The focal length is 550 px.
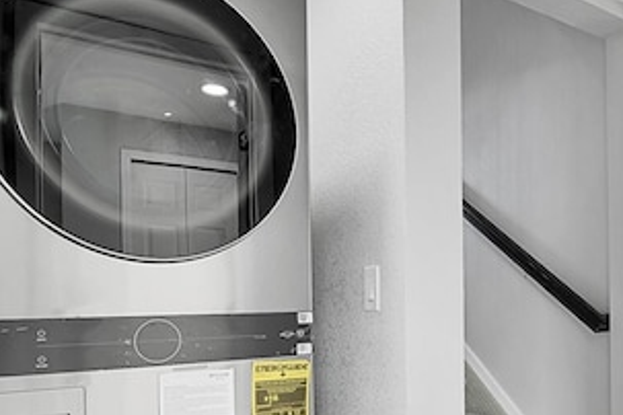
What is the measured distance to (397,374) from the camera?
1.38 m

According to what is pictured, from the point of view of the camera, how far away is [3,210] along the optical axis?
1.08 m

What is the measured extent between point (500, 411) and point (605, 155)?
3.91ft

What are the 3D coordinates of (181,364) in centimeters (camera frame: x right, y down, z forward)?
(-26, 32, 113)

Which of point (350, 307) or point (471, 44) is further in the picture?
point (471, 44)

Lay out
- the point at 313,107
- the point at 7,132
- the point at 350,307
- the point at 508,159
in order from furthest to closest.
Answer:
the point at 508,159, the point at 313,107, the point at 350,307, the point at 7,132

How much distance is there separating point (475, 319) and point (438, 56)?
1.56 meters

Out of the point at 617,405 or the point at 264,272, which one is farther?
the point at 617,405

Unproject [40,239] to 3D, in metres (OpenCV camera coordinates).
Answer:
(-0.48, 0.07, 1.09)

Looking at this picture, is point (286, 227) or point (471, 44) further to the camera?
point (471, 44)

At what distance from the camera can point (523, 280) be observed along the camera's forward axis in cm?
238

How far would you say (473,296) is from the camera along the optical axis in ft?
8.83

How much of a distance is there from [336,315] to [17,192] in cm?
94

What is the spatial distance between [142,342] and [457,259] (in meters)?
0.81

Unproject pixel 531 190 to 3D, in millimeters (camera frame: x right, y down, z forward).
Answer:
(1013, -78, 2440)

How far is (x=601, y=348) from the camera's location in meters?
1.97

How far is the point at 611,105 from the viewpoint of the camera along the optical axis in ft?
6.69

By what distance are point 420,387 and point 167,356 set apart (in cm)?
63

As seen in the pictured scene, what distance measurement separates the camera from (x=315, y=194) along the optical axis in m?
1.93

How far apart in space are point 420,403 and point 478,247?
151 centimetres

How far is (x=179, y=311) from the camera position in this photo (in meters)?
1.15

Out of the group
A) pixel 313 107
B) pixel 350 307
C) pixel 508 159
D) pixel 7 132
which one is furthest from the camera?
pixel 508 159

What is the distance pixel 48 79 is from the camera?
1.15 meters
